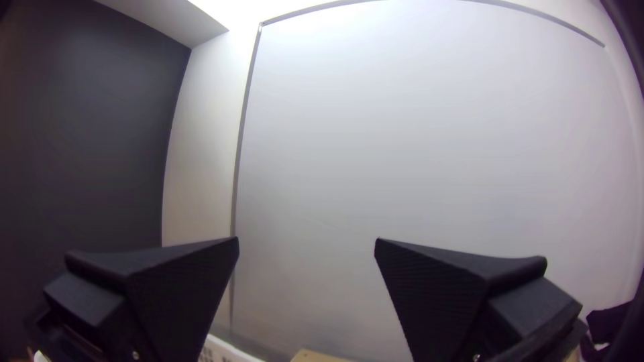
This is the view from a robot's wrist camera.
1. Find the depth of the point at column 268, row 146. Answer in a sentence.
Measured from the camera, the point at column 268, row 146 is 80.4 centimeters away.
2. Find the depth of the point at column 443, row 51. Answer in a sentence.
Measured from the camera, the point at column 443, row 51 is 56.4 centimeters away.
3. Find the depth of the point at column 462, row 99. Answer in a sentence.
Measured from the camera, the point at column 462, row 99 is 53.9 centimeters away.
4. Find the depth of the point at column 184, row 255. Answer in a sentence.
Measured from the camera, the point at column 184, row 255 is 6.2 centimeters away.
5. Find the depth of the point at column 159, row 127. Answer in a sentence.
Measured from the camera, the point at column 159, row 127 is 104.5 centimeters away.
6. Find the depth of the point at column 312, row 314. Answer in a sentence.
Measured from the camera, the point at column 312, row 314 is 66.9 centimeters away.
